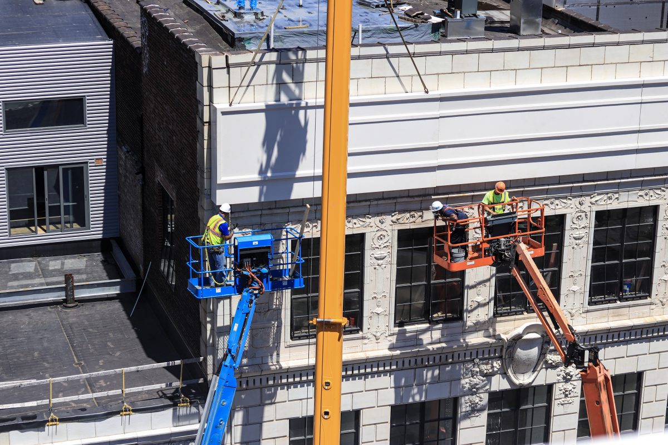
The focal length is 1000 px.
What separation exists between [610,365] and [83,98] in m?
19.5

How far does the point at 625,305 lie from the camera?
2897 centimetres

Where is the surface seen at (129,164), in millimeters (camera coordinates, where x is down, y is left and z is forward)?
(-1903, 6755, 33156)

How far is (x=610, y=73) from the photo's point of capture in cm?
2672

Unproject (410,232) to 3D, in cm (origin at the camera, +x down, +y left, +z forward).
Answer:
(26, -202, 2644)

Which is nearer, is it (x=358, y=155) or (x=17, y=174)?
(x=358, y=155)

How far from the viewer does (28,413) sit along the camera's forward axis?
82.1 ft

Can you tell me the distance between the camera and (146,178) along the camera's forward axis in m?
31.2

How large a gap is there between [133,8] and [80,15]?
2.07 m

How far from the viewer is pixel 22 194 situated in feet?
114

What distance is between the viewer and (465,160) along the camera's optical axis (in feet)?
84.9

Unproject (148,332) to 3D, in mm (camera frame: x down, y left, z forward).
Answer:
(3301, 5530, 30000)

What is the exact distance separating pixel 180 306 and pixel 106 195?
29.9 feet

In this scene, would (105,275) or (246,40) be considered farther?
(105,275)

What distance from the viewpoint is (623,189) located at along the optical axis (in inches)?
1096

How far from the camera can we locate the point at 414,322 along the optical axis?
27188 millimetres

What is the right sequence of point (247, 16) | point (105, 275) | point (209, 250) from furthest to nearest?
point (105, 275) → point (247, 16) → point (209, 250)

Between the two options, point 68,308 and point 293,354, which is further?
point 68,308

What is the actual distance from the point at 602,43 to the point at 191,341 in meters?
13.5

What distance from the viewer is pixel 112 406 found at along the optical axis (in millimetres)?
25156

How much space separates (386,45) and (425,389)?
31.2ft

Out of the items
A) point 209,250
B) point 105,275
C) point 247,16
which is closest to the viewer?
point 209,250

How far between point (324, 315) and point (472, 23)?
11.3m
